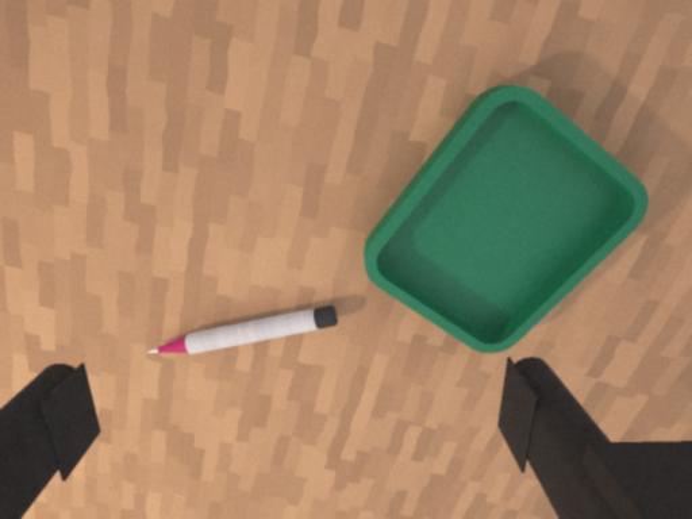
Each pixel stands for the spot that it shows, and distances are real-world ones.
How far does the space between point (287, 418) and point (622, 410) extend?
20.4 cm

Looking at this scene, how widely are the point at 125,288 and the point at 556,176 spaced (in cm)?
22.8

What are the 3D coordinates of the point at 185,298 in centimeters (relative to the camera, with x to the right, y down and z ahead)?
(-8.8, 2.1, 23.4)

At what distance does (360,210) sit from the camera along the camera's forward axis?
8.37 inches

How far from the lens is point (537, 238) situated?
213 millimetres

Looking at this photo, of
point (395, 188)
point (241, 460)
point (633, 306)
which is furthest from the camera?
point (241, 460)

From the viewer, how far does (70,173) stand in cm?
20.9

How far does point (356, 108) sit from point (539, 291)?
0.13 metres

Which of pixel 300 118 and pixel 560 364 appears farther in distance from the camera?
pixel 560 364

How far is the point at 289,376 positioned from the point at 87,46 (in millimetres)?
193

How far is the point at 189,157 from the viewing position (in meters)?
0.20

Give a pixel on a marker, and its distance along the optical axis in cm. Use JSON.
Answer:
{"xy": [253, 331], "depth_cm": 22.9}

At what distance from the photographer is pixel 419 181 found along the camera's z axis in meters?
0.19

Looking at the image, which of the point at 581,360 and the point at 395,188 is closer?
the point at 395,188

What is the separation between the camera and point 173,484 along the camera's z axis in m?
0.29

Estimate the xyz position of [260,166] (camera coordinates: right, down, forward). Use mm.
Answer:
(-41, -44, 205)

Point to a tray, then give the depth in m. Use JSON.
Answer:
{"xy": [503, 220], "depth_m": 0.210}

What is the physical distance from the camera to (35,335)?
246 mm

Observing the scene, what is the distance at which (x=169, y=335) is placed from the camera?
0.24m
